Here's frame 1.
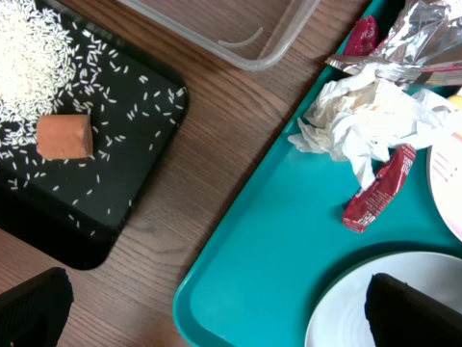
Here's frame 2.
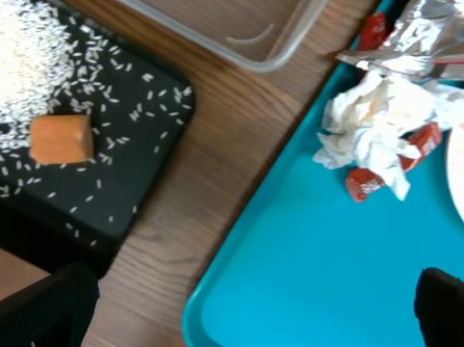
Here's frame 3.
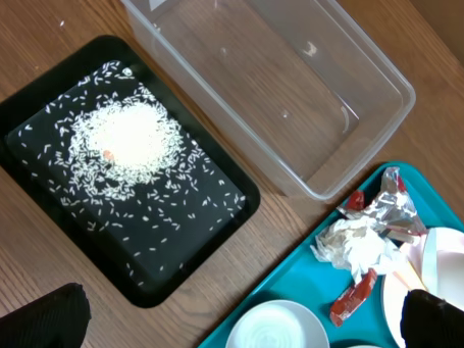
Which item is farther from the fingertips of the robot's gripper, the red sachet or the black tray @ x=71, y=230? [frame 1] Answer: The black tray
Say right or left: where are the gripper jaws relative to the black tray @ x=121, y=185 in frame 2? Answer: Right
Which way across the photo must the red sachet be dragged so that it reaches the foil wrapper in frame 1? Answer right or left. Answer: Right
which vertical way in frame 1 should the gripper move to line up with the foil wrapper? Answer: Up
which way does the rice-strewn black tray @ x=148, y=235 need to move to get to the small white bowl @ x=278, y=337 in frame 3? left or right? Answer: Right
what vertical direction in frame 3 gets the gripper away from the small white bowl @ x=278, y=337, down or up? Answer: Up
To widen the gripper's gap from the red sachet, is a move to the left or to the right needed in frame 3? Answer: Left
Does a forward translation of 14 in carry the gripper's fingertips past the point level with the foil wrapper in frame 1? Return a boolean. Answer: True
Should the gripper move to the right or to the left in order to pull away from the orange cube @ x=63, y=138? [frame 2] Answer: Right
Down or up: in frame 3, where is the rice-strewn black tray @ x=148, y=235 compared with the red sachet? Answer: Up
